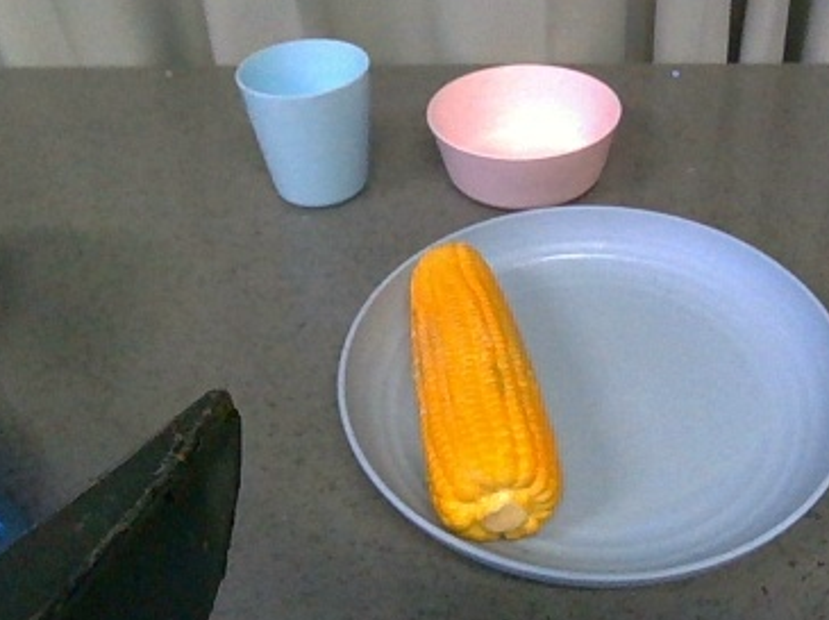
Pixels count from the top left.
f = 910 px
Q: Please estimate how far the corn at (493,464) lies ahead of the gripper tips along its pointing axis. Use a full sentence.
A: The forward distance from the fingertips along the tool axis to the corn at (493,464) is 0.16m.
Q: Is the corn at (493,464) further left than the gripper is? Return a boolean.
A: True
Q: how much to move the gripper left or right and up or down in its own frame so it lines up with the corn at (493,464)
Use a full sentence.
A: It's 0.02m to the left and 0.18m down in the gripper's frame.
